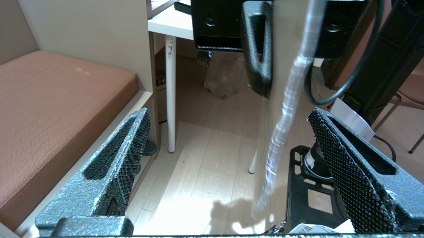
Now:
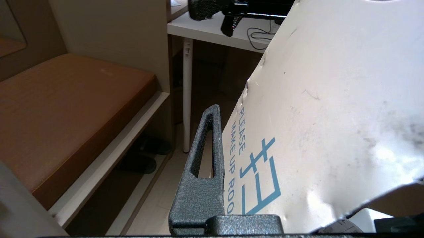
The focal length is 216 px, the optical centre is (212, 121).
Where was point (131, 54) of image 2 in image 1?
[110, 52]
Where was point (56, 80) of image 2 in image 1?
[27, 81]
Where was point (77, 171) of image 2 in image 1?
[52, 180]
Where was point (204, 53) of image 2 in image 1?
[188, 49]
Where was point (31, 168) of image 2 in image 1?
out of view
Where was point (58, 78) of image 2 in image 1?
[29, 79]
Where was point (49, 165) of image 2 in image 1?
[20, 175]
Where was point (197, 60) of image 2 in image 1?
[181, 57]
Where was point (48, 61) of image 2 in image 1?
[18, 59]
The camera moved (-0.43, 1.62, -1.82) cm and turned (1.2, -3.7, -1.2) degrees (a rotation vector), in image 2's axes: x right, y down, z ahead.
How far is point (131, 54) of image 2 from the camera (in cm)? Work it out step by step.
Same point in image 1: (110, 52)
Lens distortion: small
Corrected for the turn = (110, 52) rotated by (-1.2, 3.7, 1.2) degrees = (129, 57)
Shift in y = 57 - 54 = 3 px, too small to triangulate
Depth ~ 88.1 cm
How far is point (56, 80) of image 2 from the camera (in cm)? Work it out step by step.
Same point in image 1: (27, 81)
Lens distortion: small
Corrected for the turn = (27, 81) rotated by (-1.2, 3.7, 1.2) degrees = (51, 84)
Shift in x = 51 - 56 = -5 px, too small to triangulate
Depth ~ 77.1 cm
